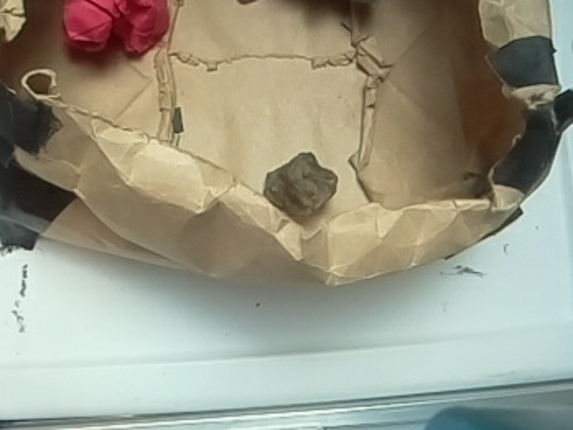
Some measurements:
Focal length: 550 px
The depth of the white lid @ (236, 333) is 28.1 cm.
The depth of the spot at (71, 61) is 29.6 cm.
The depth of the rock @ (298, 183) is 27.3 cm.
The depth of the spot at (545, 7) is 22.0 cm.
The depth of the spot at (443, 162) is 31.2 cm.
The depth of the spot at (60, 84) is 29.2 cm.
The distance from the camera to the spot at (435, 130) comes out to 31.4 cm.
